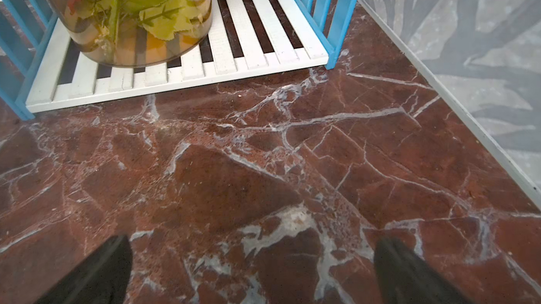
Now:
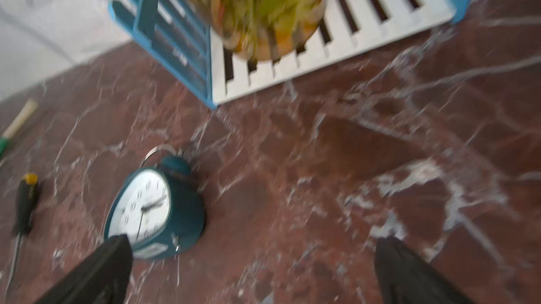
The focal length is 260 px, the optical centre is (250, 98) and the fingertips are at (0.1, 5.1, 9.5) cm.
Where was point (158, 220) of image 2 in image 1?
out of view
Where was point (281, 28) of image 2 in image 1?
[155, 32]
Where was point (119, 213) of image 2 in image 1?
out of view
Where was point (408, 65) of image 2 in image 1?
[286, 100]
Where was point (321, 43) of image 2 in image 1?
[200, 60]
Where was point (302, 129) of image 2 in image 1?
[156, 160]
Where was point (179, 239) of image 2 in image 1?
out of view
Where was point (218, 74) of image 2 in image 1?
[47, 73]
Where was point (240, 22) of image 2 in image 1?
[100, 14]
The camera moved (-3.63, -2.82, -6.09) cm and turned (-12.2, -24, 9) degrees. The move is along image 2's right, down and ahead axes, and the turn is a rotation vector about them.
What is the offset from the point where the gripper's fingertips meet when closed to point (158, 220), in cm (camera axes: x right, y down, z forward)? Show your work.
Match in image 1: out of view, so can't triangulate
Estimated depth ≈ 25.1 cm
Right of the camera ≈ -8.9 cm
Down from the camera ≈ 11.0 cm
Offset = (right, down, depth) - fingertips = (-8.9, 11.0, 25.1) - (0.1, 5.1, 9.5) = (-9.0, 5.9, 15.6) cm
If I closed now, would that point be between the fingertips? no
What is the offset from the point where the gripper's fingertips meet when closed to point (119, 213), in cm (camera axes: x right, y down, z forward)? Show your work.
Match in image 1: out of view, so can't triangulate
Estimated depth ≈ 27.0 cm
Right of the camera ≈ -13.6 cm
Down from the camera ≈ 11.2 cm
Offset = (right, down, depth) - fingertips = (-13.6, 11.2, 27.0) - (0.1, 5.1, 9.5) = (-13.7, 6.1, 17.5) cm
If I closed now, would that point be between the fingertips? no
